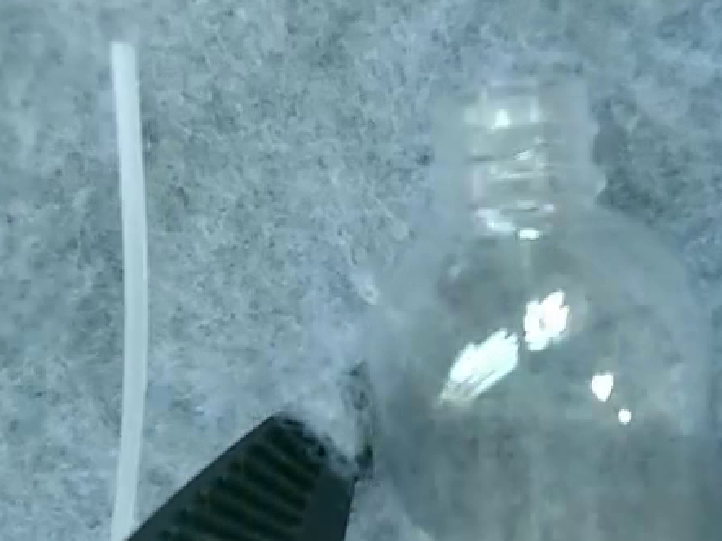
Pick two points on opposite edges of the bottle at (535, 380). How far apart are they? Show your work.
True size ≈ 4.9 cm
Opposite edges: (378, 399), (708, 361)
Apparent size = √((708 - 378)² + (399 - 361)²) = 332 px
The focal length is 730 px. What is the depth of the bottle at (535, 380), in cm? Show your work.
Depth = focal length × true size / apparent size = 730 × 4.9 / 332 = 10.8 cm
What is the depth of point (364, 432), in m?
0.11
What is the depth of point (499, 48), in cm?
10.1
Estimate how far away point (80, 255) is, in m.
0.12
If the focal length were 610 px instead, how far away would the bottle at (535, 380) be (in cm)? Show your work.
Depth = focal length × true size / apparent size = 610 × 4.9 / 332 = 9.0 cm
